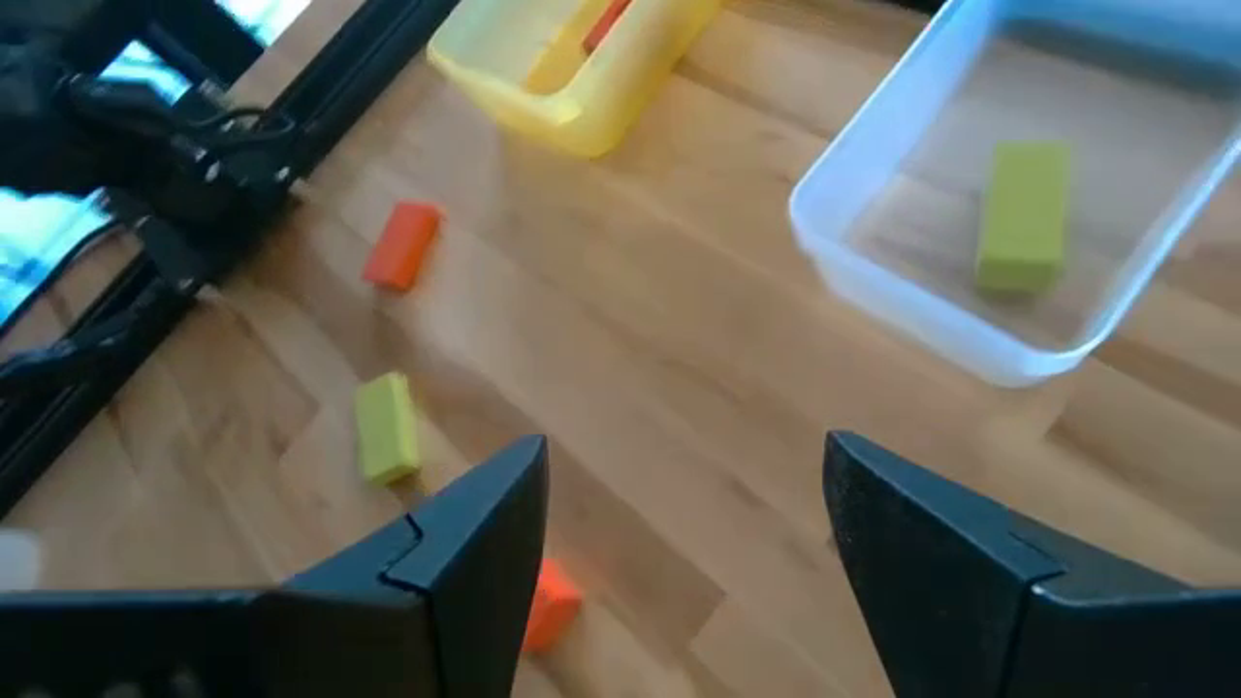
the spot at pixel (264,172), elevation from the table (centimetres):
2.7
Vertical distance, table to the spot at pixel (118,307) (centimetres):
1.6
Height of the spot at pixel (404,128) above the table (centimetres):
0.0
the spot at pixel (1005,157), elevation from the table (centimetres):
2.7
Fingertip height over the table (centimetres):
19.8
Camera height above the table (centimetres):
30.3
